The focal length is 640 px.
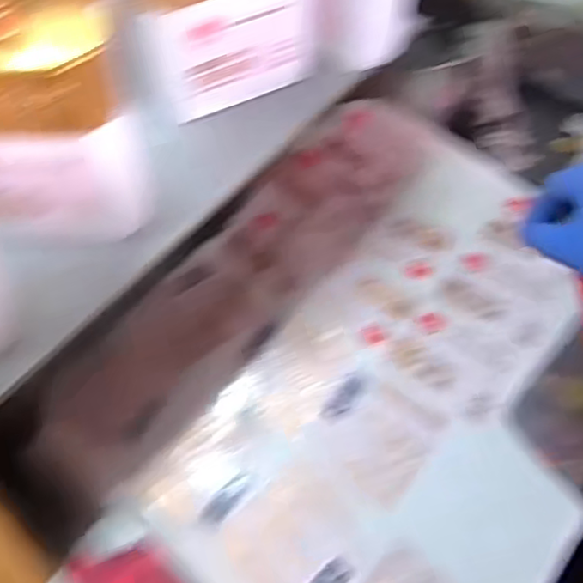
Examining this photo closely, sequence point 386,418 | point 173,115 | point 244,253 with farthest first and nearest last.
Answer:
point 244,253 > point 386,418 > point 173,115

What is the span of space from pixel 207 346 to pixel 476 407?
0.186m

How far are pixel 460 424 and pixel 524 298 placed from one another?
0.353ft

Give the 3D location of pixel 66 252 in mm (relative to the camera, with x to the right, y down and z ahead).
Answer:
(-131, -22, 357)

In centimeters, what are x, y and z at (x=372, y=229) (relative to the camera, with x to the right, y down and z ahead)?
(6.4, -5.2, 53.1)

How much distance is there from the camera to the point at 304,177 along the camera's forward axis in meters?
0.550

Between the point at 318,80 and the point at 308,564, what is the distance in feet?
1.016

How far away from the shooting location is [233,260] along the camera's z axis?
0.507 m

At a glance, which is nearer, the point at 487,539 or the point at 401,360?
the point at 487,539

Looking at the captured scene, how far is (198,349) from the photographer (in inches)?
19.02

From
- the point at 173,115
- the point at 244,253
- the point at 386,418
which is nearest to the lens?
the point at 173,115

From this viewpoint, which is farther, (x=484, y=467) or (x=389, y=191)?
(x=389, y=191)

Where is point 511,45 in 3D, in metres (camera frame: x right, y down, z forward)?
(0.184, -0.209, 0.549)

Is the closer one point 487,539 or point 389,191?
point 487,539

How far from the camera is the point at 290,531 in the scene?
0.409m

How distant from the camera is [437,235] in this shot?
521mm

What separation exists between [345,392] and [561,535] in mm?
139

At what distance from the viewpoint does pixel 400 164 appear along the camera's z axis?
1.797ft

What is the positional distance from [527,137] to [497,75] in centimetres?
6.2

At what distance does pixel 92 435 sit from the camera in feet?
1.440

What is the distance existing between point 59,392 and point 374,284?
9.74 inches

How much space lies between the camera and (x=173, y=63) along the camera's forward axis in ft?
1.245

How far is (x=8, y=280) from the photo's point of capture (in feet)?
1.106
